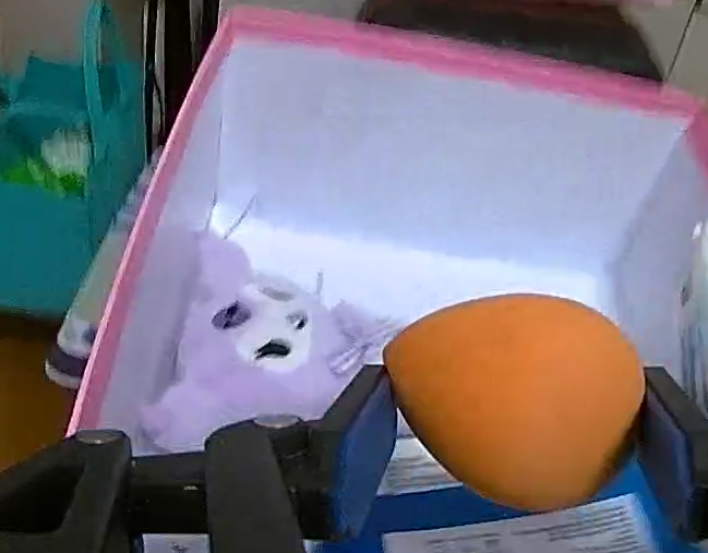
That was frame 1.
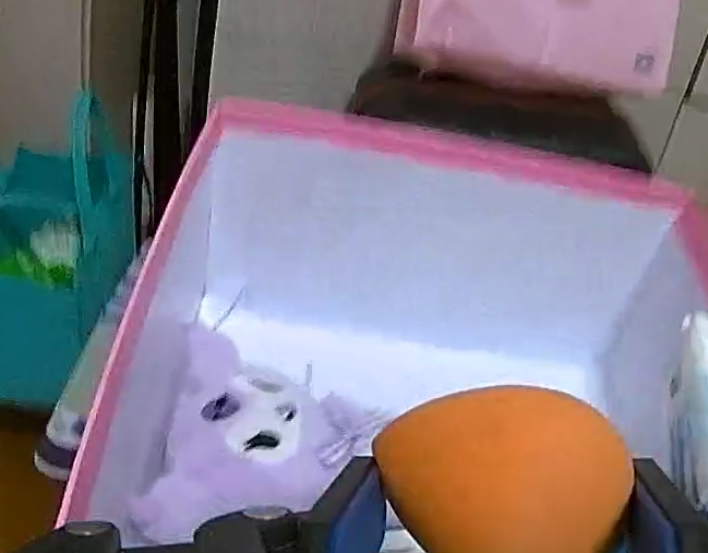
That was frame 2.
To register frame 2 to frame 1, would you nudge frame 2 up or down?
up
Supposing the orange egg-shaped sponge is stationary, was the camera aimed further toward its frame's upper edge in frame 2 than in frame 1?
yes
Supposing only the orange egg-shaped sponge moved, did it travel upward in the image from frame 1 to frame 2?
no
